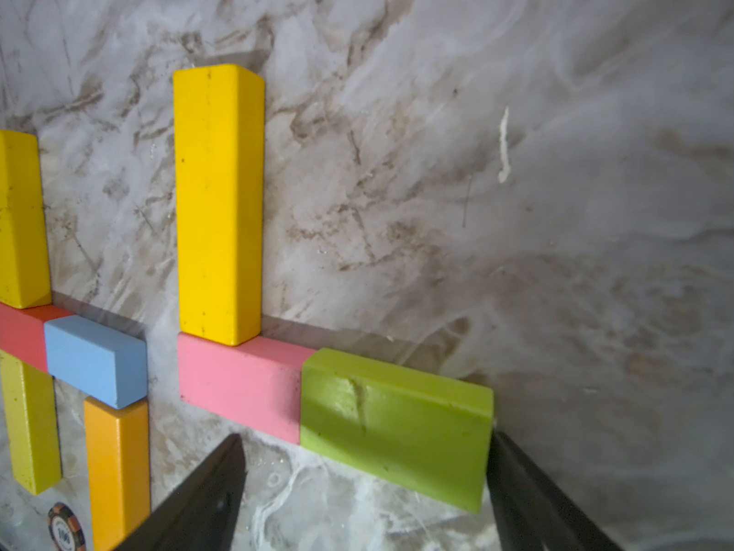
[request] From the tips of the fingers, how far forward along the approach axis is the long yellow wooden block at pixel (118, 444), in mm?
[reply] Looks like 37 millimeters.
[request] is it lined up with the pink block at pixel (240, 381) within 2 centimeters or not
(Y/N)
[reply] N
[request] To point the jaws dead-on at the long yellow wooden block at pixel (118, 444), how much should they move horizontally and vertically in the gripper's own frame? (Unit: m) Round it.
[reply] Move 0.12 meters to the left and 0.05 meters down.
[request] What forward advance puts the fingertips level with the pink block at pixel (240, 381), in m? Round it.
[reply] Estimated 0.02 meters.
